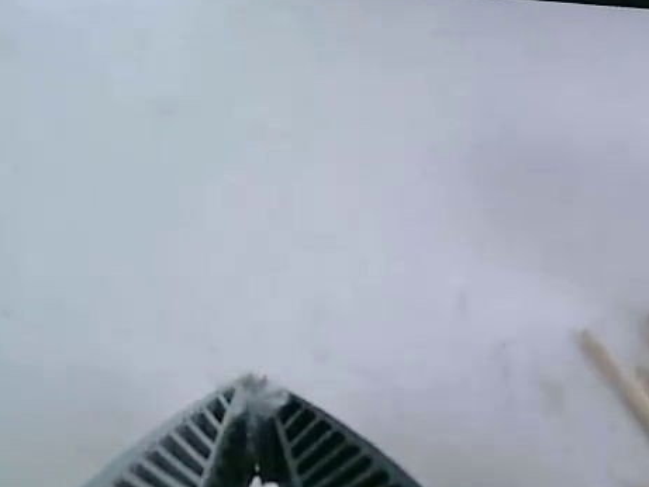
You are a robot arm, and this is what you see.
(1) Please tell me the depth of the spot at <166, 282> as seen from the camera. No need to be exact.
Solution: 250 mm
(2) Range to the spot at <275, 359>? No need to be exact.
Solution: 230 mm
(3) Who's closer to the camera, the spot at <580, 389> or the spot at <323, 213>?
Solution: the spot at <580, 389>
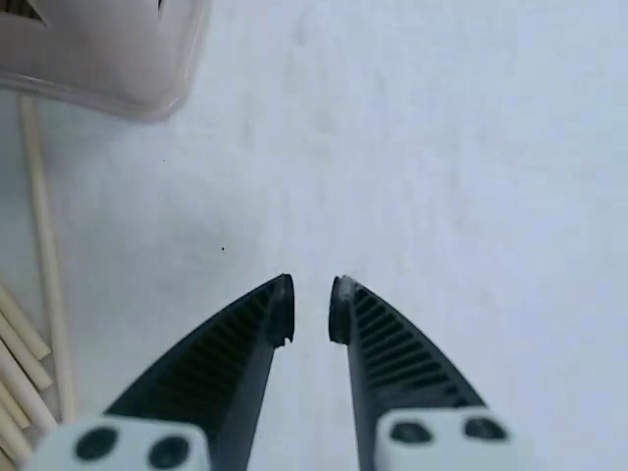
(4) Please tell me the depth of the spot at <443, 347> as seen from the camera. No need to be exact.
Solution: 189 mm
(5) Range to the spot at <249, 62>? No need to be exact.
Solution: 195 mm
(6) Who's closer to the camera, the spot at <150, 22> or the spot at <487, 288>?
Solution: the spot at <150, 22>
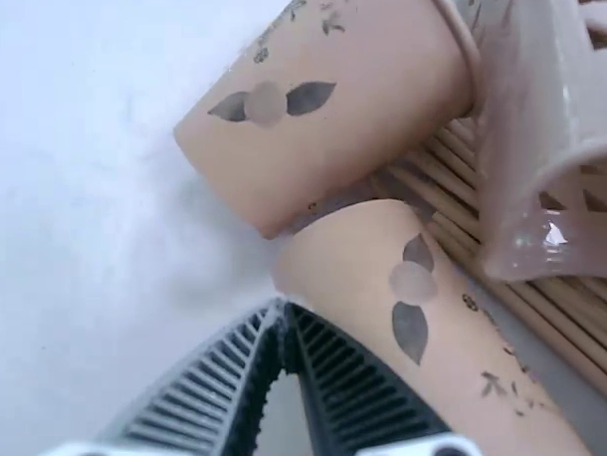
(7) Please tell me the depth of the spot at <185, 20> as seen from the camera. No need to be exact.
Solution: 196 mm
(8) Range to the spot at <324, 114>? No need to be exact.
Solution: 120 mm
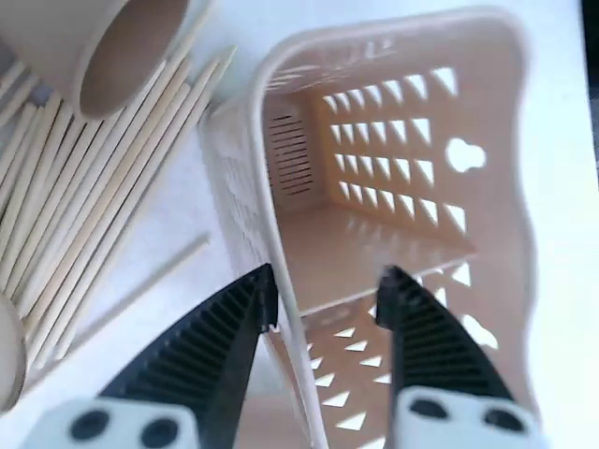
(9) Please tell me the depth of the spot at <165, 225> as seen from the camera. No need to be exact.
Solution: 251 mm
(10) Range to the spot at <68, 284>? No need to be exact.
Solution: 238 mm
